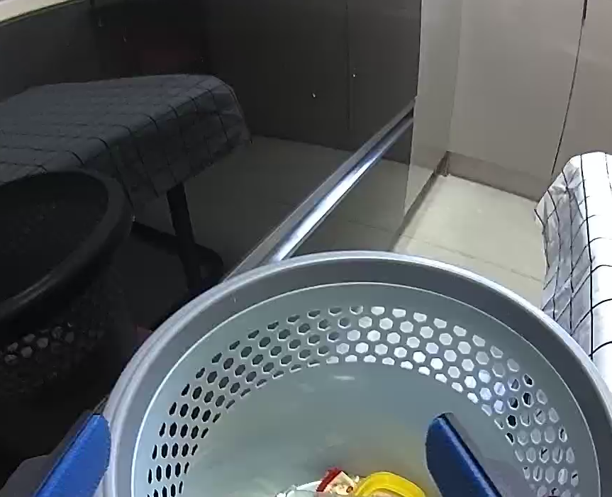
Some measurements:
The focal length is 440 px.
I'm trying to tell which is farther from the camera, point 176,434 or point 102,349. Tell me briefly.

Looks like point 102,349.

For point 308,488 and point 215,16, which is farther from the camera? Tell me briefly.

Point 308,488.

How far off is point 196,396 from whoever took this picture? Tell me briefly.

248 mm or so.

